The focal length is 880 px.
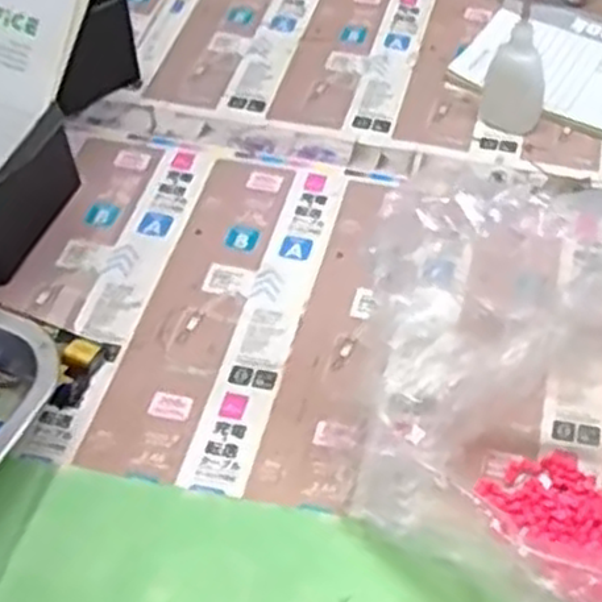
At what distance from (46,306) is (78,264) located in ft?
0.121

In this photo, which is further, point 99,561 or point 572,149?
point 572,149

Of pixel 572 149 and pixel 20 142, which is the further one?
pixel 572 149

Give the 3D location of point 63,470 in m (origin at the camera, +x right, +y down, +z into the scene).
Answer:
(-0.126, 0.093, 0.497)

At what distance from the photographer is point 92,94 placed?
699 millimetres

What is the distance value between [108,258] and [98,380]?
0.101 metres

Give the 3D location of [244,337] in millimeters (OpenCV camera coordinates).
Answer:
(-33, 23, 551)

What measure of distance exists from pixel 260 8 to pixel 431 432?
456 mm

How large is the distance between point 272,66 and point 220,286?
0.773 feet

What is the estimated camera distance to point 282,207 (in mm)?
622

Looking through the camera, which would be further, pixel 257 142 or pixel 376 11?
pixel 376 11

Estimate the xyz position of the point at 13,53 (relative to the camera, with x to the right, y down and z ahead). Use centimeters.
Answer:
(-17.7, -15.4, 60.3)

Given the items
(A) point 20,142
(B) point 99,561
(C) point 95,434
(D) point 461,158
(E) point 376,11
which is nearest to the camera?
(B) point 99,561

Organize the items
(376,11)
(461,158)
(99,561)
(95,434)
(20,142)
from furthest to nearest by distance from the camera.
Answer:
(376,11), (461,158), (20,142), (95,434), (99,561)

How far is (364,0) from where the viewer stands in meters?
0.778

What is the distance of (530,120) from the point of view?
650 millimetres

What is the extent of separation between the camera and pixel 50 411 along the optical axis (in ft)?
1.702

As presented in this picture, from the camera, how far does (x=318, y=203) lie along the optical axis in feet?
2.039

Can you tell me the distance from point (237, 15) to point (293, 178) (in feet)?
0.683

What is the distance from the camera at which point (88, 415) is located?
1.710ft

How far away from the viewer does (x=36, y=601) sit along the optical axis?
44.6 cm

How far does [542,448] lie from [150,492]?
0.215 meters

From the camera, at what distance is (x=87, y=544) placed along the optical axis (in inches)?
18.19
